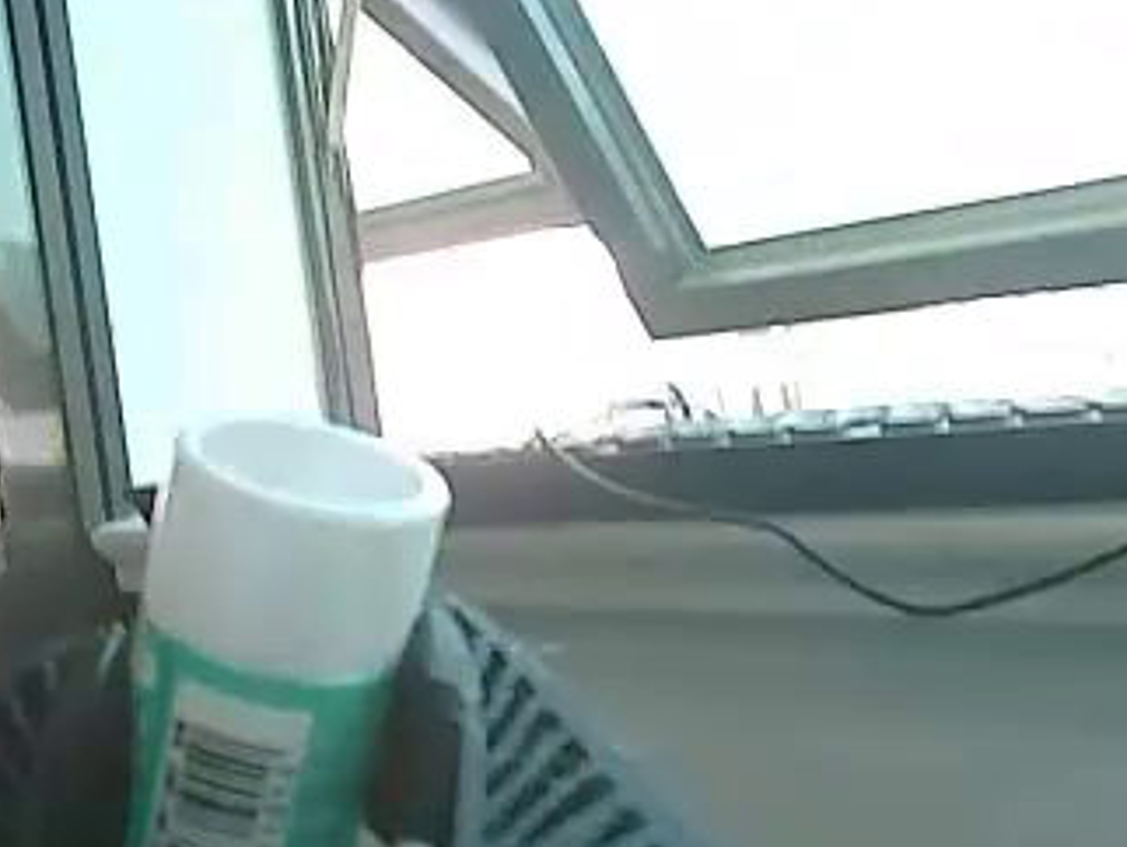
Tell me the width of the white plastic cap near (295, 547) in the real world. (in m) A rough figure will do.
Approximately 0.02 meters.
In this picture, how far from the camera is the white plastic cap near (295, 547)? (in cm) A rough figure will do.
About 12 centimeters.
